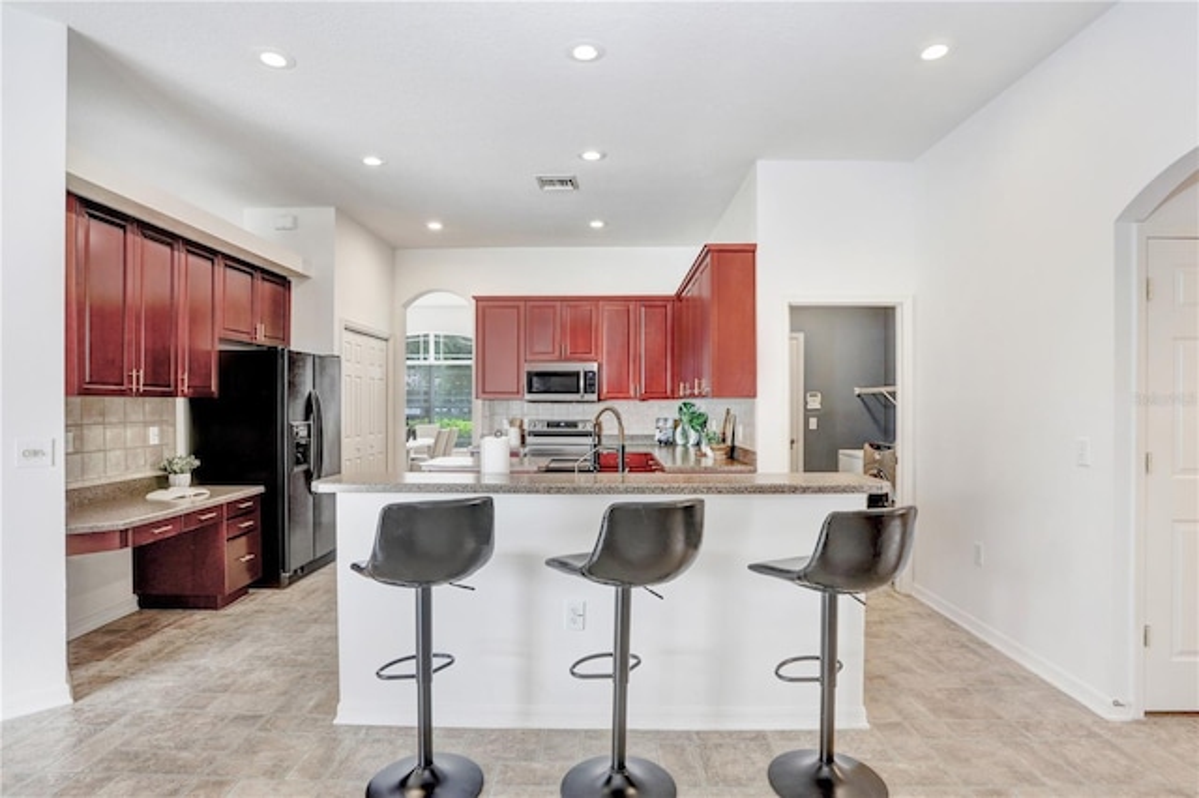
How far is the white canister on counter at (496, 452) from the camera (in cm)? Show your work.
Endpoints: (494, 435), (494, 475)
True size ≈ 17.1 cm
Apparent size = 475 - 435 = 40 px
Focal length ≈ 640 px
Distance from the camera = focal length * true size / apparent size = 640 * 17.1 / 40 = 273.6 cm
